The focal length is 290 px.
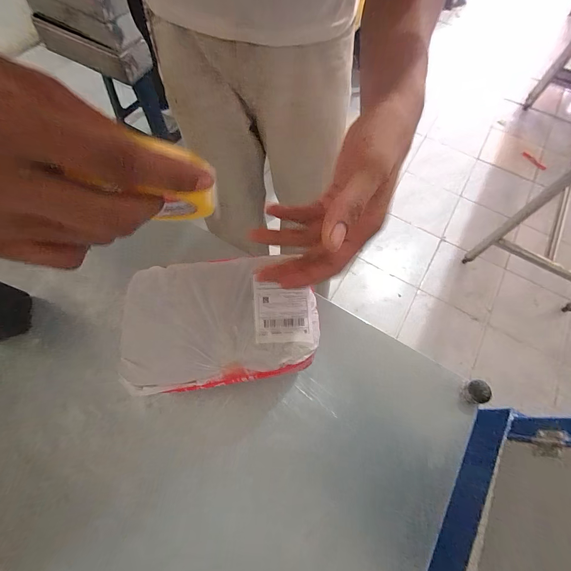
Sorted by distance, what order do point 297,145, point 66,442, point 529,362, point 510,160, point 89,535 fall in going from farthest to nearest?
point 510,160 > point 529,362 > point 297,145 > point 66,442 > point 89,535

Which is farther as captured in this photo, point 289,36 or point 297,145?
point 297,145

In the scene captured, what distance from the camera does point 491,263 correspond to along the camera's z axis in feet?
4.274

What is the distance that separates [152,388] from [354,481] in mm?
227

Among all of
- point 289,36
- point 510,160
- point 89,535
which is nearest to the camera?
point 89,535

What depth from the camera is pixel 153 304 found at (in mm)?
295

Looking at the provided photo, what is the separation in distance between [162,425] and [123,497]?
0.069 meters

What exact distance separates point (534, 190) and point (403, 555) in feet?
6.064

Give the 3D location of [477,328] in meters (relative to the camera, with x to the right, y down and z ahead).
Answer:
(0.786, 0.176, 1.177)

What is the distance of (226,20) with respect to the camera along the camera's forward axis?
1.287 feet

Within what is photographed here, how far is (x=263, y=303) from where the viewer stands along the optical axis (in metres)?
0.276

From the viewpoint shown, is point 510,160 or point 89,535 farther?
point 510,160

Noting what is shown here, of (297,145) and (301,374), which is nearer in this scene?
(301,374)

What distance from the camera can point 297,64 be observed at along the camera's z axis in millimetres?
429

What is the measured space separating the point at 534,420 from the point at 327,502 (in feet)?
0.912

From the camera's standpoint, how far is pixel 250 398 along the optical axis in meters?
0.327

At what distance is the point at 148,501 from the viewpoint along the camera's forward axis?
0.930 ft

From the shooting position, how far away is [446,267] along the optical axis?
1.264m

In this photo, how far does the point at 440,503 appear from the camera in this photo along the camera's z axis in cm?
28.2

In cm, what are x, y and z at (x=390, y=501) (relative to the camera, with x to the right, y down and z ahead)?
(10.6, 21.8, 29.0)

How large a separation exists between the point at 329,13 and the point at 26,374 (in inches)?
23.49

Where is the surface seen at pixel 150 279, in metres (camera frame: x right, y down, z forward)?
(-0.144, -0.006, 0.305)

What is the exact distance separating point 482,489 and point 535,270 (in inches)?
52.41
